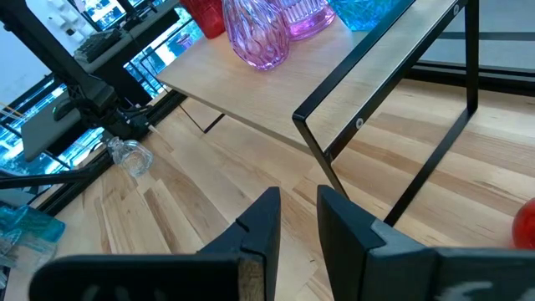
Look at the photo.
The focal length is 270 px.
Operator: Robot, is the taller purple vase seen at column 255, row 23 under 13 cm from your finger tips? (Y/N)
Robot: N
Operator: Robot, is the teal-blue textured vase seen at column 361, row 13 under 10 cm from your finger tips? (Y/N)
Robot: N
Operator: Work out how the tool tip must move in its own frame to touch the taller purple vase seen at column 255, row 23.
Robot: left 2.7 cm, then up 7.8 cm, then forward 17.5 cm
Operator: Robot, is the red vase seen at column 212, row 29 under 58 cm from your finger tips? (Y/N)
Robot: Y
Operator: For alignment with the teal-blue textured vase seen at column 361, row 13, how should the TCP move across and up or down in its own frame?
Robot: right 6.4 cm, then up 8.4 cm
